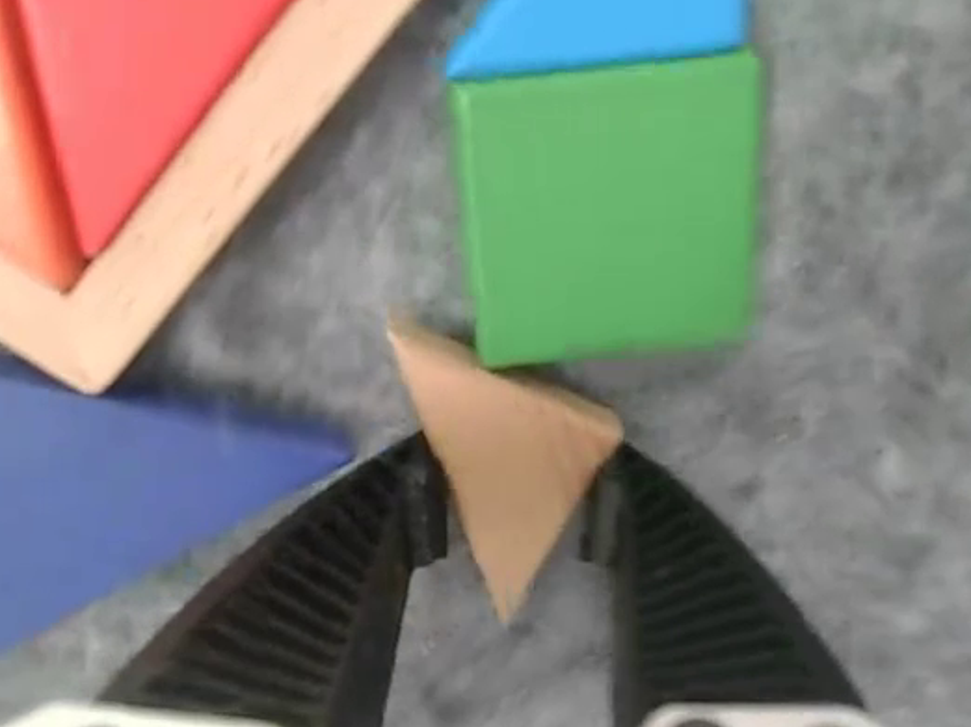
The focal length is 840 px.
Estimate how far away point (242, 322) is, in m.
0.118
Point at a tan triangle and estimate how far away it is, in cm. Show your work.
Position in the image: (506, 439)
Edges: (445, 473), (605, 408)
Size in the image = √((605 − 445)² + (473 − 408)²) = 173 px
Actual size ≈ 2.6 cm
Distance = focal length × actual size ÷ size in the image = 840 × 2.6 ÷ 173 = 12.6 cm
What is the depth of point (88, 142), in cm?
9.7
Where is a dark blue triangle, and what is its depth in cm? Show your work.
Position in the image: (79, 475)
Edges: (23, 364), (137, 577)
Size in the image = √((137 − 23)² + (577 − 364)²) = 242 px
Actual size ≈ 3.4 cm
Distance = focal length × actual size ÷ size in the image = 840 × 3.4 ÷ 242 = 11.8 cm
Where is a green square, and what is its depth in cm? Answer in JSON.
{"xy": [609, 205], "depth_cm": 11.1}
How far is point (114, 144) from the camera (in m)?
0.097
